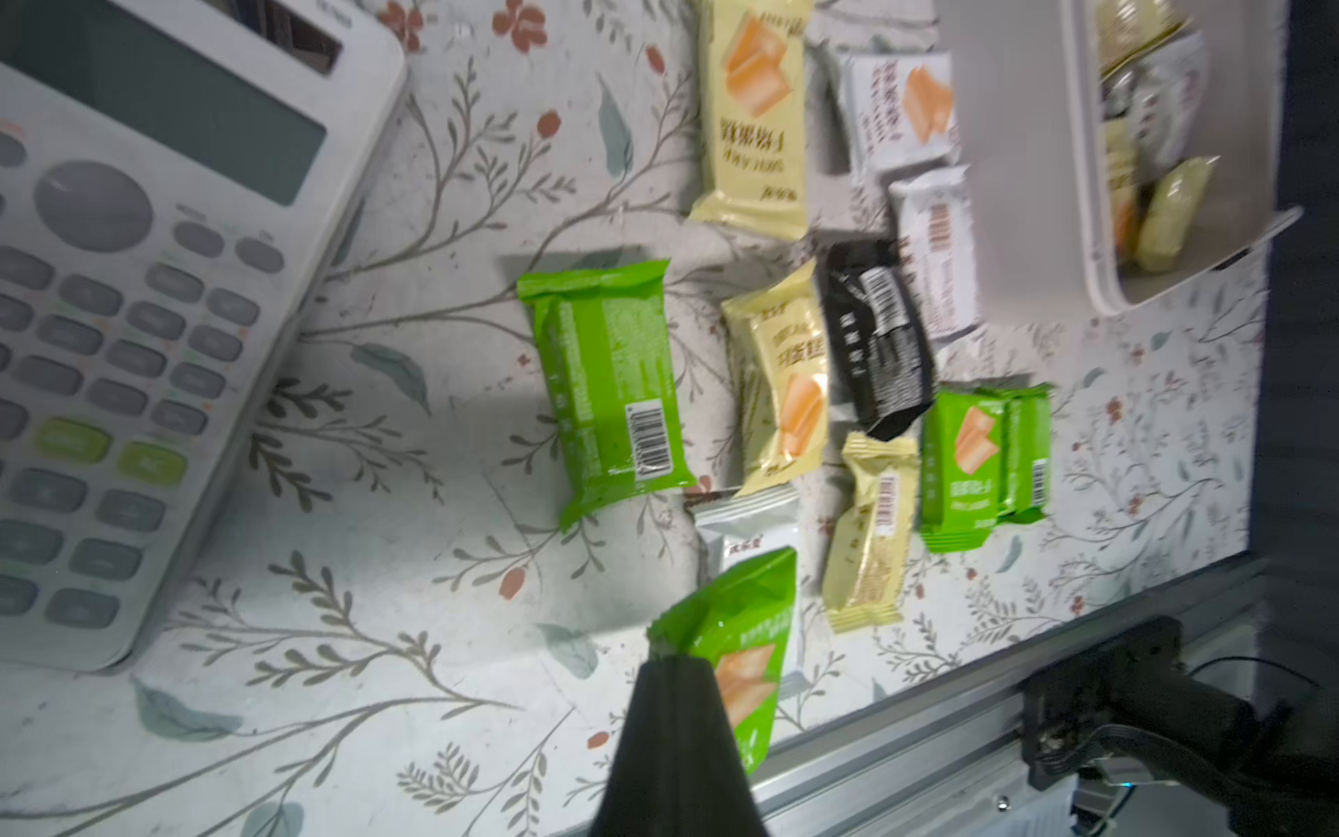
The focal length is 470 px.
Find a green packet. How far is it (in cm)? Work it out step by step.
Location: (602, 335)
Edge pixels: (551, 401), (674, 385)
Apparent span = √((674 - 551)² + (401 - 385)²) = 124 px
Physical span ≈ 4.3 cm
Distance = focal length × physical span / apparent span = 470 × 4.3 / 124 = 16.3 cm
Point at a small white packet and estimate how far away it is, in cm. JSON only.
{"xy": [932, 204], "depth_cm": 21.9}
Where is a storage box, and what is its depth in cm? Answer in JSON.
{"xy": [1025, 44], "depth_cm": 20.7}
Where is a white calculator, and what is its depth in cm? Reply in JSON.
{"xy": [197, 120], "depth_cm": 11.3}
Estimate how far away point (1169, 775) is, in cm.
29.4
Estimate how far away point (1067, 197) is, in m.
0.212
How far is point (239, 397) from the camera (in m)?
0.118
